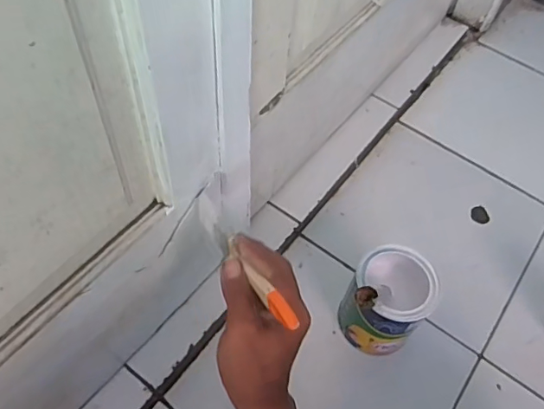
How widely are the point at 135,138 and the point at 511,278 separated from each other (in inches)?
23.83

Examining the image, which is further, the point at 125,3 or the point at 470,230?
the point at 470,230

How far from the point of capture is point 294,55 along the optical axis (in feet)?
1.872

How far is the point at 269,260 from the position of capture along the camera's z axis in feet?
1.476

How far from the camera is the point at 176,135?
1.423 feet

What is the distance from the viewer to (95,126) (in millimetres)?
349

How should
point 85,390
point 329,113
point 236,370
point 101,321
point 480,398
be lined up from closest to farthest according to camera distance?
point 236,370 → point 101,321 → point 85,390 → point 480,398 → point 329,113

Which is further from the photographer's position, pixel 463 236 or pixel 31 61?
pixel 463 236

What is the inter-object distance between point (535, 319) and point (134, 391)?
0.556 meters

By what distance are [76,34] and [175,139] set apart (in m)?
0.150

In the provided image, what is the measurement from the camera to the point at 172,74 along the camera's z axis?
380 mm

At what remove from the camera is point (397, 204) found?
815 millimetres

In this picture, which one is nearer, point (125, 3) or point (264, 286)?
point (125, 3)

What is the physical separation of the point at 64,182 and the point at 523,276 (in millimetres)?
672

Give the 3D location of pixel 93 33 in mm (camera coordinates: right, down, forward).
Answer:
(-110, -105, 314)

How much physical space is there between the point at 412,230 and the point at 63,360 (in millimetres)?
527

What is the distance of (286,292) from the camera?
0.430 m

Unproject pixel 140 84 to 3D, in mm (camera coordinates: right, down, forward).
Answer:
(-95, -87, 369)

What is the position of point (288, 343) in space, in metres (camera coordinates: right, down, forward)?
(0.013, 0.113, 0.416)

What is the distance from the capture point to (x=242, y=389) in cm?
41.3

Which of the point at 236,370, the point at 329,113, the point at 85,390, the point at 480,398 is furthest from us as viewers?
the point at 329,113

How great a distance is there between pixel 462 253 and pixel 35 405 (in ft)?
1.977

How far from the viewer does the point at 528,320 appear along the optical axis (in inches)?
28.45
